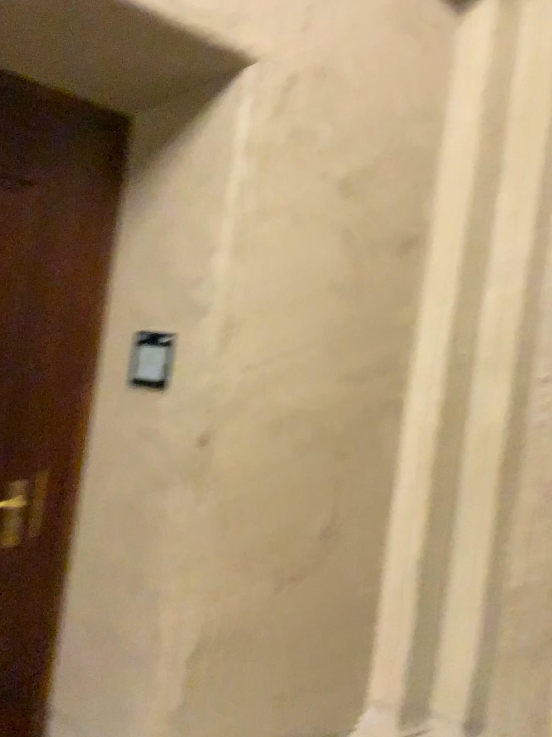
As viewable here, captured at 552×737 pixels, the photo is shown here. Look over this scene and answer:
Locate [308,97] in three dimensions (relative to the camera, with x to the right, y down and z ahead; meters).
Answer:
(0.12, -1.01, 2.84)

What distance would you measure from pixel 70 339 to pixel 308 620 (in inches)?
56.5

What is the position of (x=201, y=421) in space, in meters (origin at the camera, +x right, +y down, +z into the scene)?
(-0.26, 0.18, 2.65)

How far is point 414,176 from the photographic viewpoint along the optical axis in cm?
320

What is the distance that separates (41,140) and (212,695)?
2101mm

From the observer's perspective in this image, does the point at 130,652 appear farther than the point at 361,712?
No

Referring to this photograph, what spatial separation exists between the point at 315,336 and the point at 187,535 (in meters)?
0.89

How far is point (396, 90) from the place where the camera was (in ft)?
10.3

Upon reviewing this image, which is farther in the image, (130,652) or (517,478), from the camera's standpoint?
(517,478)

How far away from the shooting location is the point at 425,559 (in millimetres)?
3208

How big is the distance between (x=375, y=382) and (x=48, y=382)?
131 centimetres

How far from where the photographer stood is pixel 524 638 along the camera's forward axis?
3114 millimetres

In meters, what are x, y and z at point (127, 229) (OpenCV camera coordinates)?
(-0.58, -0.54, 2.96)

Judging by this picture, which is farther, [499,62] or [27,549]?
[499,62]

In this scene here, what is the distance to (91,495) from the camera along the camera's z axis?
2889 mm

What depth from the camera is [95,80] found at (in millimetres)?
2746

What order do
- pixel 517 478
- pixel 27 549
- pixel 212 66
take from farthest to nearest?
pixel 517 478, pixel 27 549, pixel 212 66

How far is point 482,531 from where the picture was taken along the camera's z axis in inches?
125

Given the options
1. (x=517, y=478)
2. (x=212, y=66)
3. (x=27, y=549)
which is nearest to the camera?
(x=212, y=66)

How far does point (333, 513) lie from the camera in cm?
306

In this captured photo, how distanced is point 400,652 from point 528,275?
1650 millimetres

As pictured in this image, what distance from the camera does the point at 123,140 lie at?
300 cm

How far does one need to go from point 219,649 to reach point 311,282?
1.38 meters
